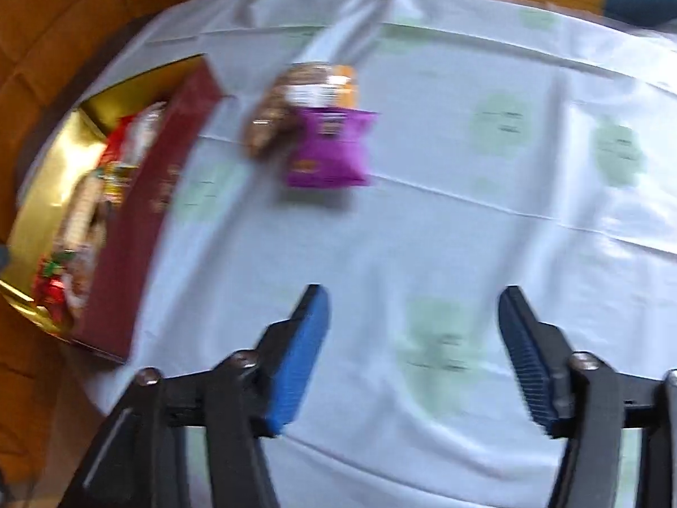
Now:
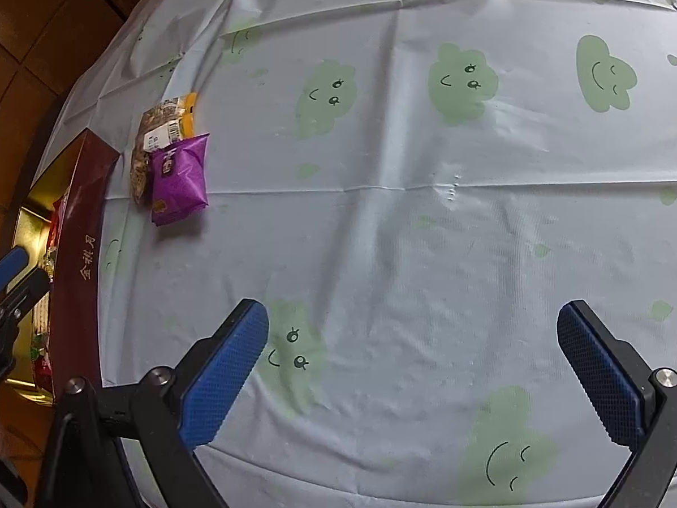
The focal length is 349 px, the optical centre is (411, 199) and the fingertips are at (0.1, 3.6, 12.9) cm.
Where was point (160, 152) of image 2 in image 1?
[311, 110]
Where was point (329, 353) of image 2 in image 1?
[486, 361]
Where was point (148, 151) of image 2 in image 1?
[290, 104]
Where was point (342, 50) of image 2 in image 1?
[514, 85]
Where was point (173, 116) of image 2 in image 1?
[326, 80]
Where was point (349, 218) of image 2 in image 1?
[521, 240]
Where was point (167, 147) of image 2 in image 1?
[320, 108]
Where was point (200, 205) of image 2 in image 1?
[357, 181]
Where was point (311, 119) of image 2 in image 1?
[488, 138]
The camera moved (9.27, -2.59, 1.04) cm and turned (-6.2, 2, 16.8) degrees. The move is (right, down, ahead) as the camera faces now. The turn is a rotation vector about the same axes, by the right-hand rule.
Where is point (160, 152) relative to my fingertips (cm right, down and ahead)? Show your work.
In image 1: (311, 110)
Lens distortion: too large to triangulate
Depth by eye: about 20.6 cm
Right of the camera: about -18.5 cm
Down from the camera: about -3.5 cm
From the fingertips = (right, down, depth) - fingertips = (-18.5, -3.5, 20.6) - (0.1, 3.6, 12.9) = (-18.6, -7.1, 7.7) cm
Would closing now pinch that exact spot? no
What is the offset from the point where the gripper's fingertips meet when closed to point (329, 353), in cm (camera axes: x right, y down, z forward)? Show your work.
In image 1: (486, 361)
Lens distortion: too large to triangulate
Depth by eye: about 15.9 cm
Right of the camera: about -4.1 cm
Down from the camera: about 7.7 cm
From the fingertips = (right, down, depth) - fingertips = (-4.1, 7.7, 15.9) - (0.1, 3.6, 12.9) = (-4.2, 4.1, 3.0) cm
Would closing now pinch that exact spot? no
